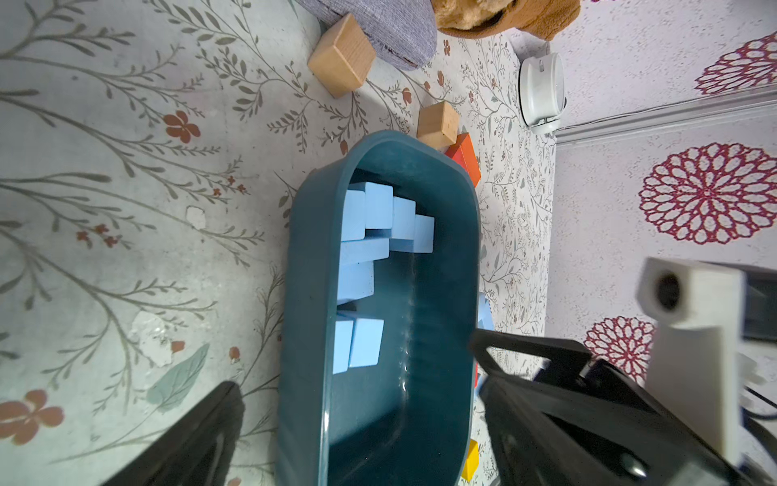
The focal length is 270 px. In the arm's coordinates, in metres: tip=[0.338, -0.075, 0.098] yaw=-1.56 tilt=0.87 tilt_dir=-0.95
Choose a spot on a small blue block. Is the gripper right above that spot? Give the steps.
Small blue block: pixel (354, 196)
Going straight down, the gripper lands at: (258, 328)
Offset right in the image ≈ 0.044 m
Offset up in the image ≈ 0.076 m
Image right, in the arm's axes = (cos(yaw), sin(yaw)) = (cos(-1.56), sin(-1.56)) = (0.011, -1.000)
Image up, in the arm's axes = (-sin(yaw), cos(yaw)) = (1.000, 0.011)
Move = offset right × image right + offset up × image up = 0.044 × (0.011, -1.000) + 0.076 × (1.000, 0.011) = (0.076, -0.043) m
New position = tip + move = (0.338, -0.075) + (0.076, -0.043) = (0.414, -0.118) m
Distance to move = √(0.076² + (-0.043)²) = 0.087 m
Lined up (within 0.02 m)? 0.087 ≥ 0.02, so no
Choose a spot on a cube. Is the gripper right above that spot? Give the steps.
Cube: pixel (344, 54)
Going straight down, the gripper lands at: (258, 328)
Offset right in the image ≈ 0.043 m
Offset up in the image ≈ 0.160 m
Image right, in the arm's axes = (cos(yaw), sin(yaw)) = (cos(-1.56), sin(-1.56)) = (0.011, -1.000)
Image up, in the arm's axes = (-sin(yaw), cos(yaw)) = (1.000, 0.011)
Move = offset right × image right + offset up × image up = 0.043 × (0.011, -1.000) + 0.160 × (1.000, 0.011) = (0.160, -0.041) m
New position = tip + move = (0.338, -0.075) + (0.160, -0.041) = (0.498, -0.116) m
Distance to move = √(0.160² + (-0.041)²) = 0.165 m
Lined up (within 0.02 m)? 0.165 ≥ 0.02, so no
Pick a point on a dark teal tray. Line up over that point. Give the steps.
Dark teal tray: pixel (373, 426)
Going straight down, the gripper lands at: (258, 328)
Offset right in the image ≈ 0.093 m
Offset up in the image ≈ -0.097 m
Image right, in the arm's axes = (cos(yaw), sin(yaw)) = (cos(-1.56), sin(-1.56)) = (0.011, -1.000)
Image up, in the arm's axes = (-sin(yaw), cos(yaw)) = (1.000, 0.011)
Move = offset right × image right + offset up × image up = 0.093 × (0.011, -1.000) + (-0.097) × (1.000, 0.011) = (-0.096, -0.094) m
New position = tip + move = (0.338, -0.075) + (-0.096, -0.094) = (0.242, -0.169) m
Distance to move = √((-0.096)² + (-0.094)²) = 0.134 m
Lined up before moving (within 0.02 m)? 0.134 ≥ 0.02, so no
